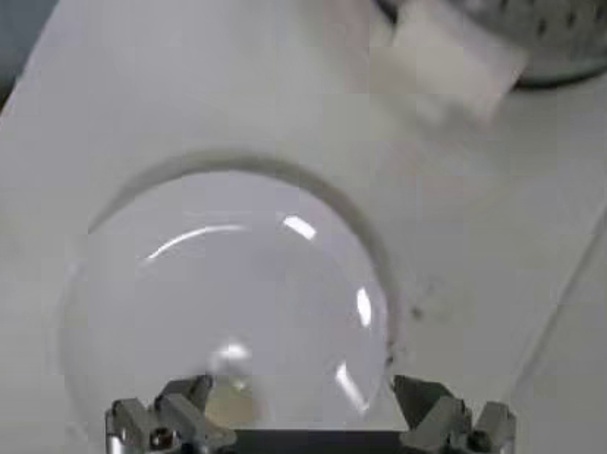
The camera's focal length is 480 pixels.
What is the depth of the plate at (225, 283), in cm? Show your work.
Actual span ≈ 30.5 cm
Edges: (61, 310), (383, 294)
Span in the image = √((383 − 61)² + (310 − 294)²) = 322 px
Distance = focal length × actual span ÷ span in the image = 480 × 30.5 ÷ 322 = 45.5 cm
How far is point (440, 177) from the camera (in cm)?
49.3
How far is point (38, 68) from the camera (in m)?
0.426
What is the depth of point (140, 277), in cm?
45.1
